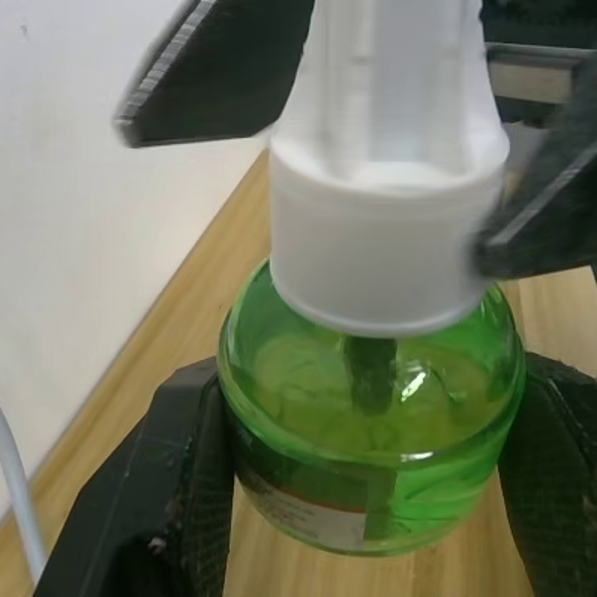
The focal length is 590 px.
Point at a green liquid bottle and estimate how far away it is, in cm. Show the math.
Position in the image: (342, 473)
Opposite edges: (227, 399), (508, 430)
Span in pixels = √((508 − 227)² + (430 − 399)²) = 283 px
True span ≈ 3.6 cm
Depth = focal length × true span / span in pixels = 590 × 3.6 / 283 = 7.5 cm
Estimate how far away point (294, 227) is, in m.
0.062
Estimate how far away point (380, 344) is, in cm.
6.8
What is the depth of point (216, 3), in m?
0.092
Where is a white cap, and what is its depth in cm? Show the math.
Position in the image: (390, 143)
Opposite edges: (270, 153), (507, 153)
Span in pixels = 507 − 270 = 237 px
True span ≈ 2.4 cm
Depth = focal length × true span / span in pixels = 590 × 2.4 / 237 = 6.0 cm
